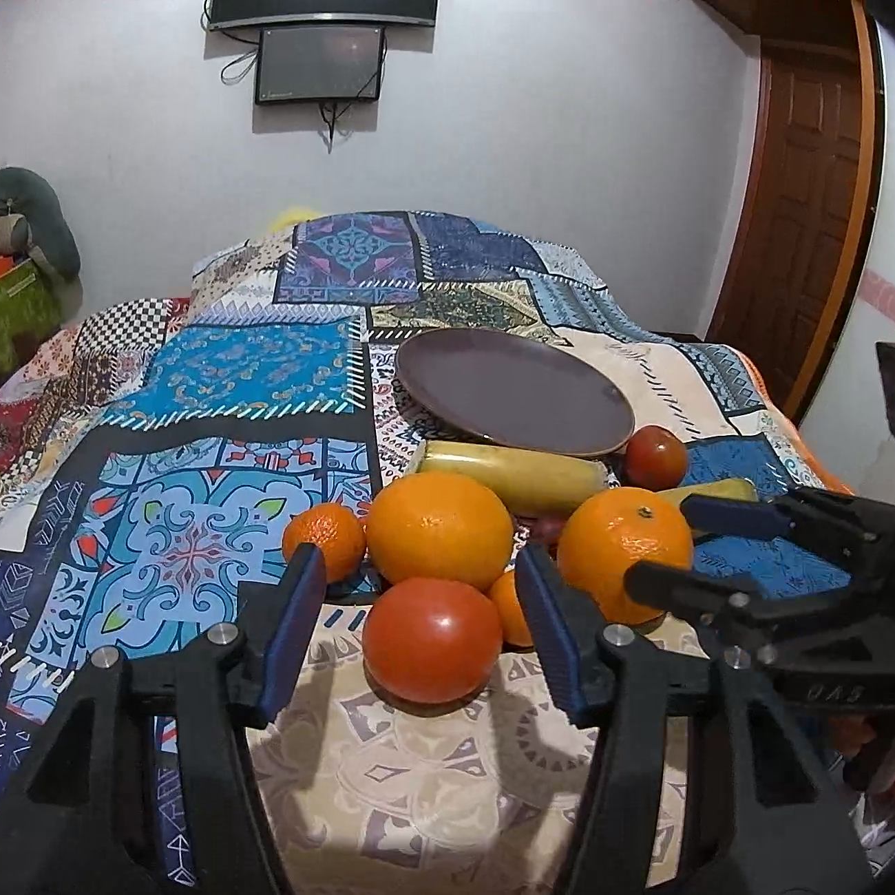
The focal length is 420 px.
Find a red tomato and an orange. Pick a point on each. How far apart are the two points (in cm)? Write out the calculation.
Red tomato: pixel (429, 632), depth: about 12.5 cm
Orange: pixel (445, 527), depth: about 16.6 cm
Offset across the image: about 2.7 cm
Depth offset = 16.6 - 12.5 = 4.1 cm
Distance = sqrt(offset across the image^2 + depth offset^2) = sqrt(2.7^2 + 4.1^2) = 4.9 cm
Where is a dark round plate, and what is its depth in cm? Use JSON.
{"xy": [507, 390], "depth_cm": 33.4}
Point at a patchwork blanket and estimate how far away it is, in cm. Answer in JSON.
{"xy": [166, 433], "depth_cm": 26.2}
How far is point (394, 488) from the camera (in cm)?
18.3
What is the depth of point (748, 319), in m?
1.664
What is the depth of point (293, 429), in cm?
27.2
